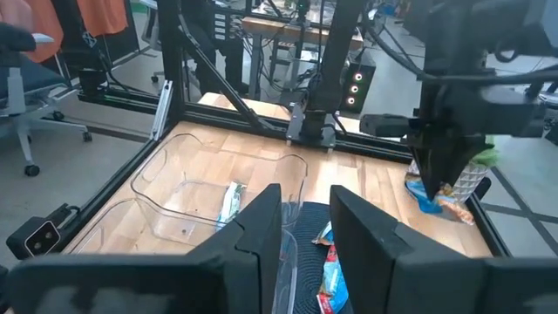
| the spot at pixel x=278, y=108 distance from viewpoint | 0.910 m |
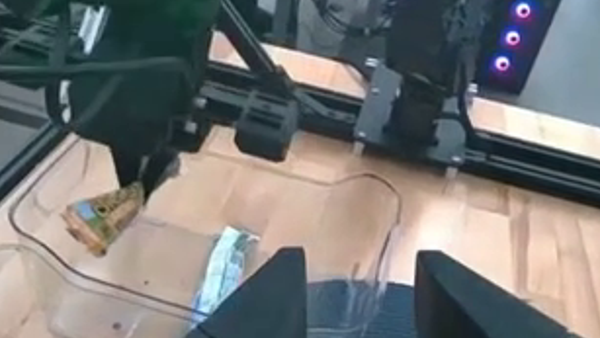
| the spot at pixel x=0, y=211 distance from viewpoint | 0.584 m |
